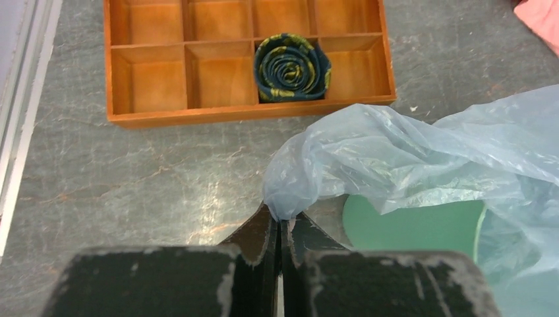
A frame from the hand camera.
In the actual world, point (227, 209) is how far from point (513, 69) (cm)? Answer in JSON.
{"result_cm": 47}
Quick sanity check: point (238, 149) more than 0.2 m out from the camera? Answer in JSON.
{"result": true}
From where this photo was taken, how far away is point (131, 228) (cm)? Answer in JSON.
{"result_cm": 35}
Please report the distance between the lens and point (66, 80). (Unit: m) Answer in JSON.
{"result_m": 0.37}
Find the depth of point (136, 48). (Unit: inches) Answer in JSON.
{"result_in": 13}
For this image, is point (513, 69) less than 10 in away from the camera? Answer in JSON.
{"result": false}
